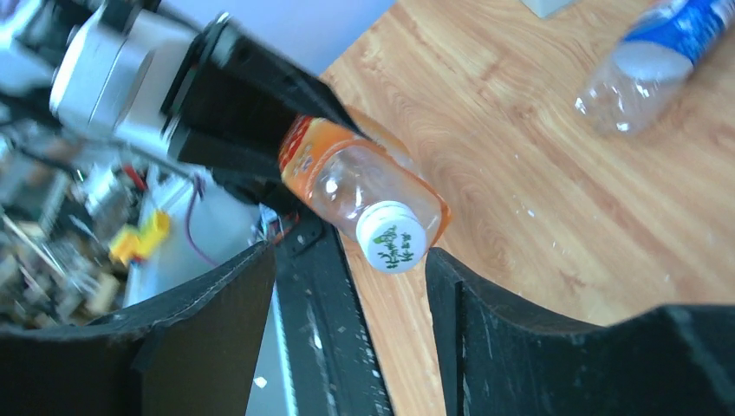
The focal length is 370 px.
Q: Turn the image upside down: which of the white cap seen at (391,233) or the bottle seen at (639,78) would now appear higher?
A: The white cap.
Q: Which of the white cap seen at (391,233) or the bottle seen at (639,78) could a straight wire from the camera reach using the shorter length?
A: The white cap.
Q: Switching this landscape shot to portrait by rotating it 90 degrees to the left, is the bottle seen at (639,78) above or below the white cap seen at (391,233)?
A: Above.
Q: If the bottle seen at (639,78) shifted slightly right in the frame, would the horizontal distance between the bottle seen at (639,78) and the white cap seen at (391,233) shrink?
A: No.
